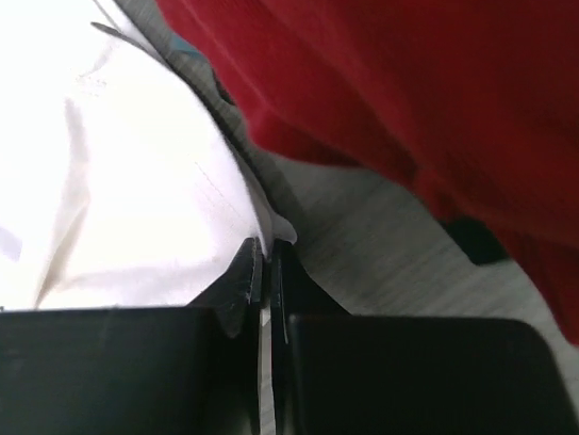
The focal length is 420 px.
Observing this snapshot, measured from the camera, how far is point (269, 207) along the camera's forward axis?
153mm

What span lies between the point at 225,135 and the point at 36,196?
119 mm

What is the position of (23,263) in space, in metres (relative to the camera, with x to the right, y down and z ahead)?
(-0.137, 0.024, 0.210)

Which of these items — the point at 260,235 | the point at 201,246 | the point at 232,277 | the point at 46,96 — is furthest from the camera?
the point at 46,96

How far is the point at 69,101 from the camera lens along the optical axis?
7.35 inches

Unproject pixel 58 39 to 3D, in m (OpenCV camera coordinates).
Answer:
(-0.111, -0.085, 0.192)

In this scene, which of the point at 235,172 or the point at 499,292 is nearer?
the point at 499,292

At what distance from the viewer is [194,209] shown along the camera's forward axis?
16.9 centimetres

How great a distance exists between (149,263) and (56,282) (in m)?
0.06

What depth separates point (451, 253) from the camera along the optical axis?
0.13m

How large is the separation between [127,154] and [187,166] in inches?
1.30

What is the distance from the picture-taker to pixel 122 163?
182 millimetres

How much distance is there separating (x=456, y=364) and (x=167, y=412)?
2.2 cm

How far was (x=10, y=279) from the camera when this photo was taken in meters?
0.22

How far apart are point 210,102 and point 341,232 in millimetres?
72

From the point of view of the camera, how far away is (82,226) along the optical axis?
0.20 metres

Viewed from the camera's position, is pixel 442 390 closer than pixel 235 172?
Yes

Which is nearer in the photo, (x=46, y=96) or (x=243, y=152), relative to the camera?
(x=243, y=152)

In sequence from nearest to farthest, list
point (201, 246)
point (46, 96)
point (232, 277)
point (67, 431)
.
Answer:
point (67, 431)
point (232, 277)
point (201, 246)
point (46, 96)

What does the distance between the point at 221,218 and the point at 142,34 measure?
0.08 m

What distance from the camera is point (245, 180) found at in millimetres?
152

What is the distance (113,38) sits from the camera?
17.4cm

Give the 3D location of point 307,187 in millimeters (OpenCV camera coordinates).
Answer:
(6, -11, 147)
